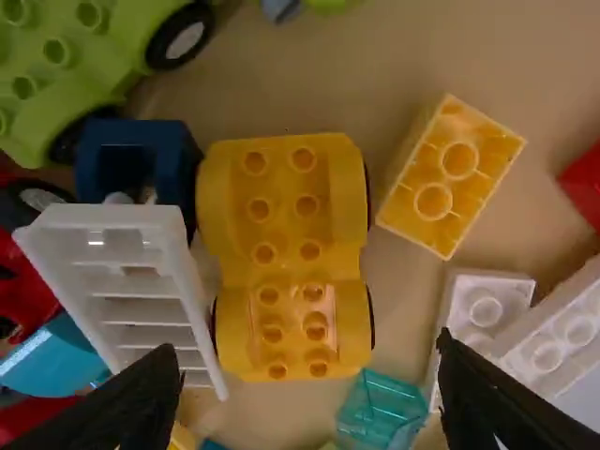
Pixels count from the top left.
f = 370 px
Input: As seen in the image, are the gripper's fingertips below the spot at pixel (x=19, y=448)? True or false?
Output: False.
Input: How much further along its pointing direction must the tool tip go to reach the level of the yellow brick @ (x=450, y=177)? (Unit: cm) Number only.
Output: 5.0
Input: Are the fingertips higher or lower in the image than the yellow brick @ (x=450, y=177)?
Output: Lower.
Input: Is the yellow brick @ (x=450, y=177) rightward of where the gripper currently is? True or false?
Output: True.
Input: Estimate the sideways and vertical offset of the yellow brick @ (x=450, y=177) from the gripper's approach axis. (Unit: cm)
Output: right by 4.8, then up by 3.3
